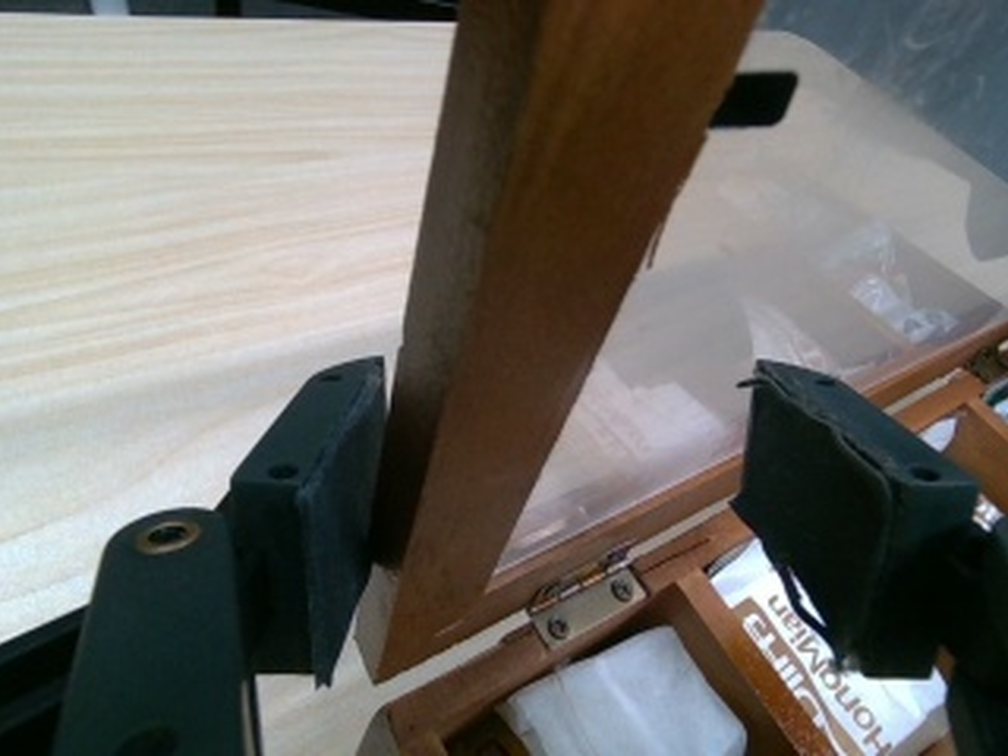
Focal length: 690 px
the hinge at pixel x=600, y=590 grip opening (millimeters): 10
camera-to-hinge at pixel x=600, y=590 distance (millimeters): 134
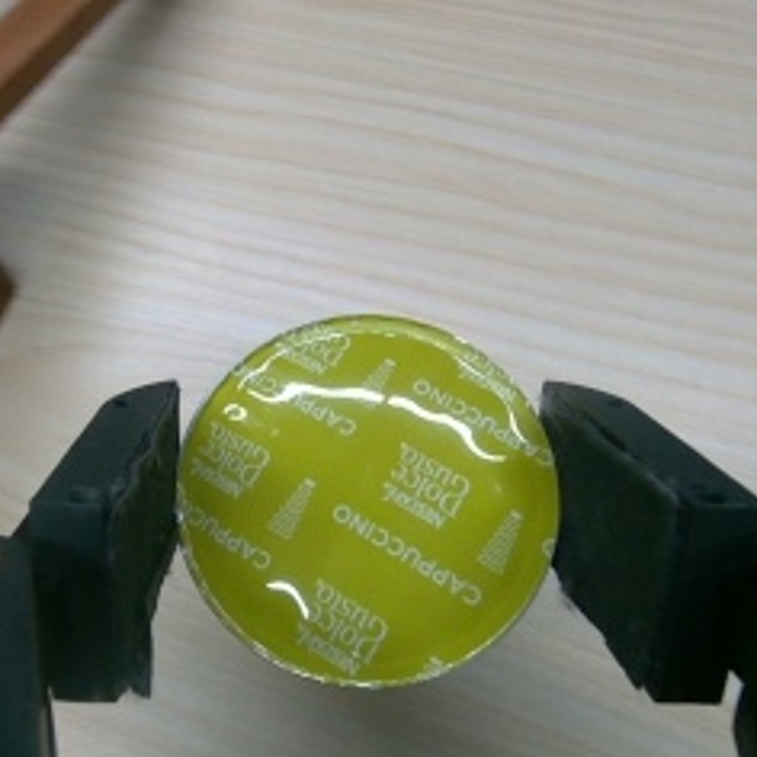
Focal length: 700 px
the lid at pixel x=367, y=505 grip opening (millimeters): 48
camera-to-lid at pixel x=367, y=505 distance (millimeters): 86
